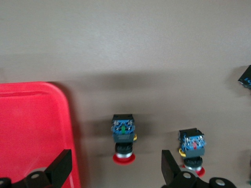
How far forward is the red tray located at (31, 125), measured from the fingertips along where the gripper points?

That'd be 3 in.

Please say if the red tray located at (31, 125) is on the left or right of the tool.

My answer: left.

